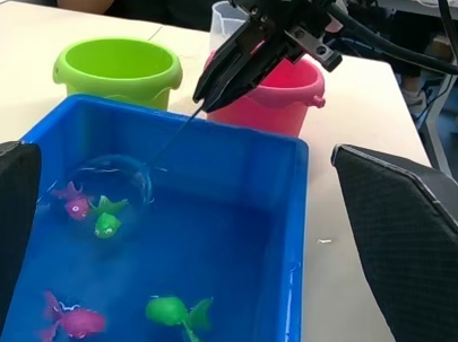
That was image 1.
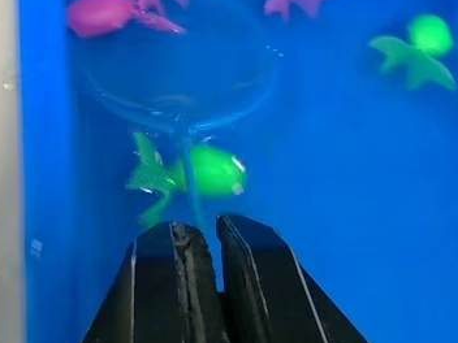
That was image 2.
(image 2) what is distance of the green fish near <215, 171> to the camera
6.6 inches
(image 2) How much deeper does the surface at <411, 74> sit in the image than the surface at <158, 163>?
2.2 inches
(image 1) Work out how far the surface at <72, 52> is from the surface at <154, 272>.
8.9 inches
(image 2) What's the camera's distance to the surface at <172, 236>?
3.2 inches
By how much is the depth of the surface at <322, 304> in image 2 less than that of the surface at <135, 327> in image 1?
7.6 inches
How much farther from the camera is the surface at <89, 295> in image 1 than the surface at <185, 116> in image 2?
3.7 inches
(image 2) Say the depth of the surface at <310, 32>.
8.4 inches
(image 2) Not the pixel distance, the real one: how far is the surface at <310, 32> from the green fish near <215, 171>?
3.2 inches
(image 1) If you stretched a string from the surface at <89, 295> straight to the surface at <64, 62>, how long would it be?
7.9 inches
